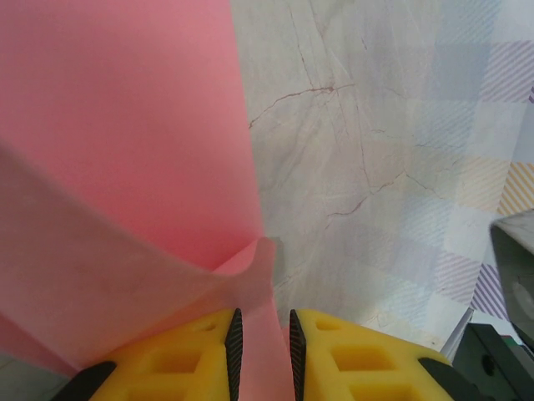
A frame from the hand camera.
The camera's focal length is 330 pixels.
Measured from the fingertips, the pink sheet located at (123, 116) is 66 millimetres away.
